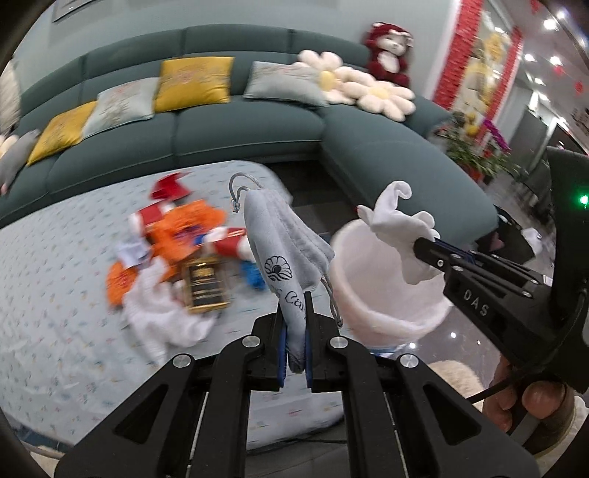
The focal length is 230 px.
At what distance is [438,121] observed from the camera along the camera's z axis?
3.816 feet

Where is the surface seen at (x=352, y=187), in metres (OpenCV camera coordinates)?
(0.226, -0.203, 0.864)

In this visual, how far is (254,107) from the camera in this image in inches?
36.67

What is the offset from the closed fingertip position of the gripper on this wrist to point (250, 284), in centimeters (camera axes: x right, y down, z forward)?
(-6.4, 3.0, 18.7)

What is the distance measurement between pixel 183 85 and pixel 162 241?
1.022 m

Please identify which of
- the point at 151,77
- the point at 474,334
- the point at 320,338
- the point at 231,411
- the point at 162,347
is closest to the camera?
the point at 231,411

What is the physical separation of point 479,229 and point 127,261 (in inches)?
45.02

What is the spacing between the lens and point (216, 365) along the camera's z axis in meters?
0.062

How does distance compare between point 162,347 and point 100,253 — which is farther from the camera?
point 100,253

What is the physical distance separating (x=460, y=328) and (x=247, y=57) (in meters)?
1.915

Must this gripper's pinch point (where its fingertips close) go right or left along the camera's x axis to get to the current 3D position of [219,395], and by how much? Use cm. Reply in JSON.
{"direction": "left", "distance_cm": 2.1}

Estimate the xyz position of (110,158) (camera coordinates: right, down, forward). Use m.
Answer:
(-0.761, -0.330, 0.656)

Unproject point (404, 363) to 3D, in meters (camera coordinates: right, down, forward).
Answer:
(0.037, 0.042, 0.062)

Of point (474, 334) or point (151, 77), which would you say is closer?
point (474, 334)

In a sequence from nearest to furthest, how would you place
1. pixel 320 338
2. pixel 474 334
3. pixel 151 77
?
pixel 320 338, pixel 474 334, pixel 151 77

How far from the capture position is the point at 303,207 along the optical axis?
45.02 inches

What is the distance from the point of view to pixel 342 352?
0.234 feet

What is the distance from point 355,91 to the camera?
1210 millimetres

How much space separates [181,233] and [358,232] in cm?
32.5

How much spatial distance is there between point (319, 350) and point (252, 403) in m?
0.226

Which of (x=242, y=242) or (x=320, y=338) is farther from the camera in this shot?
(x=242, y=242)

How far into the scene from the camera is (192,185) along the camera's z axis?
469 millimetres

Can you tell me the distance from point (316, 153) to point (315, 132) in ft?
0.415

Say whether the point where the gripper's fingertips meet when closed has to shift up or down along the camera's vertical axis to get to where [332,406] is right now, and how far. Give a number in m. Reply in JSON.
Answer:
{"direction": "down", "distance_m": 0.182}

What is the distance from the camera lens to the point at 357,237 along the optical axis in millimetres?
442

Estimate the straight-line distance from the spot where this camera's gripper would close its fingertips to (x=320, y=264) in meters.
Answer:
0.026

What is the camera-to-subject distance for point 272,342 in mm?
80
